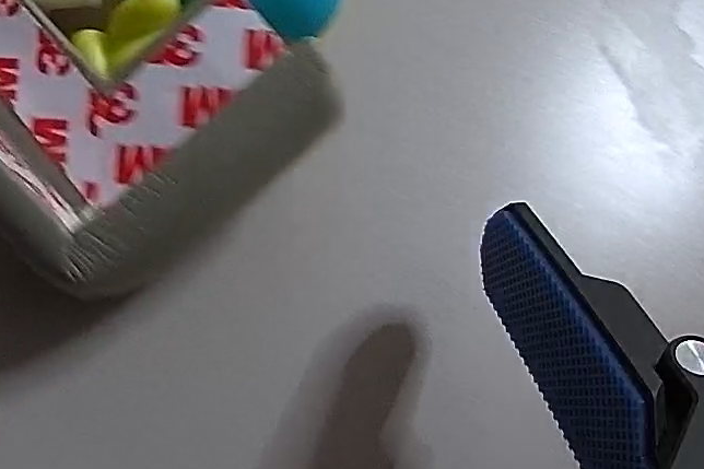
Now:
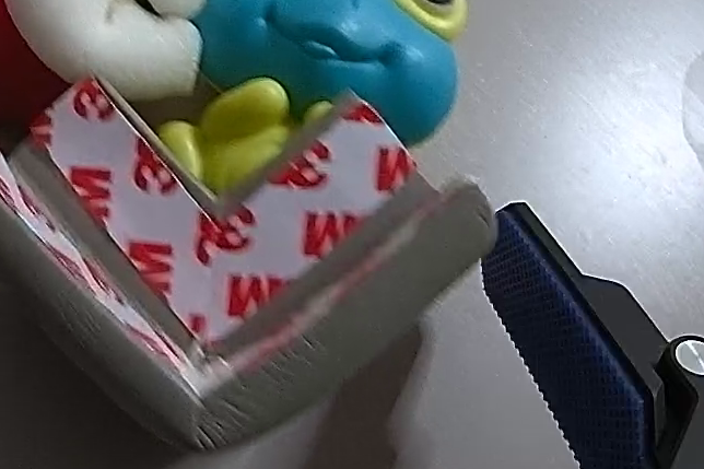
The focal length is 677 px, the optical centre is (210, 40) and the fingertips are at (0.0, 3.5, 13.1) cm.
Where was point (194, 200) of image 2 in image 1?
[85, 79]
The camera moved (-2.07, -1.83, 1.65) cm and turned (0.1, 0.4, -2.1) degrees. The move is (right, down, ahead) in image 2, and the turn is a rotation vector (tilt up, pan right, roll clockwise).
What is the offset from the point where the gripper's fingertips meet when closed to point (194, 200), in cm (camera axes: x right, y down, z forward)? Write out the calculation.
In image 1: (85, 79)
Lens distortion: small
Without the rotation = (85, 79) rotated by (-0.1, -0.4, 2.1) degrees = (79, 76)
Parallax in y = 76 - 200 = -124 px
Pixels from centre = 76 - 40 = 36 px
Depth = (focal length * move down - pixels from centre * move ahead) / parallax = (677 * (-1.83) - 36 * 1.65) / (-124) = (-1238.91 - 59.4) / (-124) = -1298.31 / (-124) = 10.5 cm
Right of the camera = (x - centre x) * depth / focal length = (194 - 210) * 10.5 / 677 = -0.2 cm
Down from the camera = (y - centre y) * depth / focal length = (200 - 40) * 10.5 / 677 = 2.5 cm
Offset = (right, down, depth) - fingertips = (-0.2, 2.5, 10.5) - (0.0, 3.5, 13.1) = (-0.2, -1.0, -2.6) cm
Between the fingers? maybe
